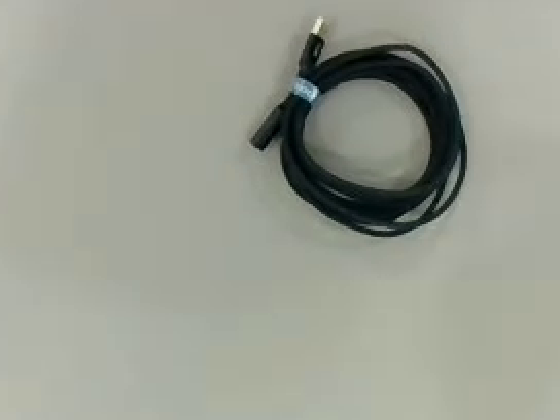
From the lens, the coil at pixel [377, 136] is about 51 cm away.
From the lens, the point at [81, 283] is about 50 cm away.
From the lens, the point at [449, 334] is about 50 cm away.
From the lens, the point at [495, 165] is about 50 cm away.
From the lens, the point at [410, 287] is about 50 cm away.
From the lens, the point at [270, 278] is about 50 cm away.
